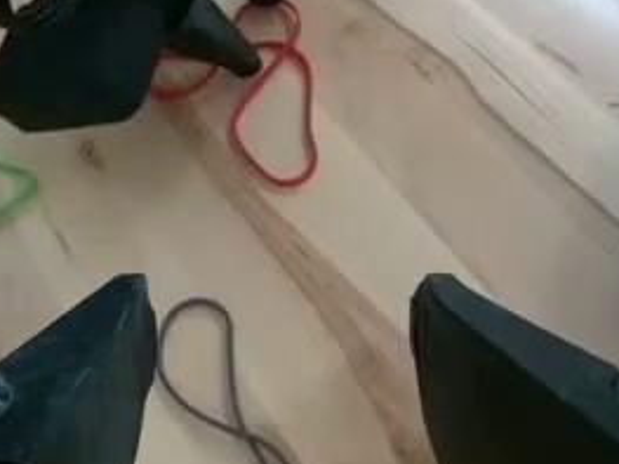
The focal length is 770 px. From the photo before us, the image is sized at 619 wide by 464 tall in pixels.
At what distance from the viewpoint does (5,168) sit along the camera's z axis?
0.310 m

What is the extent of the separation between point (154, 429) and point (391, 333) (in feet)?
0.289

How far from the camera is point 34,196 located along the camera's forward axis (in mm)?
304

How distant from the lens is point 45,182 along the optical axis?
12.08 inches

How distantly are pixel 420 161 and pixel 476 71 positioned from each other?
0.166 ft

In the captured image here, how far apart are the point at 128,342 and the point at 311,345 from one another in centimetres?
18.9

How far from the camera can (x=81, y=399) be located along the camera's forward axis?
6.9 centimetres

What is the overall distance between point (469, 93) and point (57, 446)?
0.283 meters

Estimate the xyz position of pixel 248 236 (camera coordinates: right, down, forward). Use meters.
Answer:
(-0.024, 0.001, 0.293)

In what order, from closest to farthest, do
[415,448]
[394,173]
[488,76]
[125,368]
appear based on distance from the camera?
1. [125,368]
2. [415,448]
3. [394,173]
4. [488,76]

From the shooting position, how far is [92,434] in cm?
7.3

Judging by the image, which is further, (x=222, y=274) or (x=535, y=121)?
(x=535, y=121)

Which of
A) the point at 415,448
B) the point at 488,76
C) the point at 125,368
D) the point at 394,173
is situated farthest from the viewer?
the point at 488,76

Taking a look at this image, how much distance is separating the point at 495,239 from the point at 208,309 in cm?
10.8

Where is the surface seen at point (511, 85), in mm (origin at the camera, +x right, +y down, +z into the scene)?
(82, -60, 321)

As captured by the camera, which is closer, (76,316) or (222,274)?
(76,316)

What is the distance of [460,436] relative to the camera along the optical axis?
9.4cm

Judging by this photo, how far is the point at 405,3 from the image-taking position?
13.54 inches

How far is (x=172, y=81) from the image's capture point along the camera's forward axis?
0.329m

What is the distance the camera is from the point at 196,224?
0.296 m

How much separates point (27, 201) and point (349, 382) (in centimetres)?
14.7

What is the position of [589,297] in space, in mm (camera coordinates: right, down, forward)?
(95, 22, 278)

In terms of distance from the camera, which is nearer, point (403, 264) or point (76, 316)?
point (76, 316)
